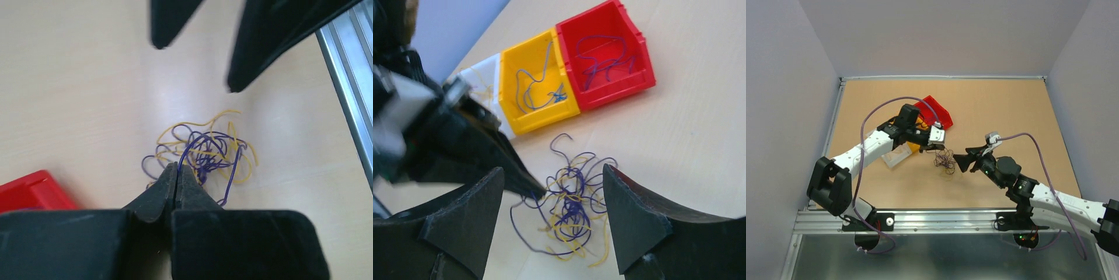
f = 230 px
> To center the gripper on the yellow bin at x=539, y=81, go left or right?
left
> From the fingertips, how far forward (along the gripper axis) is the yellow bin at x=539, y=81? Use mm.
316 mm
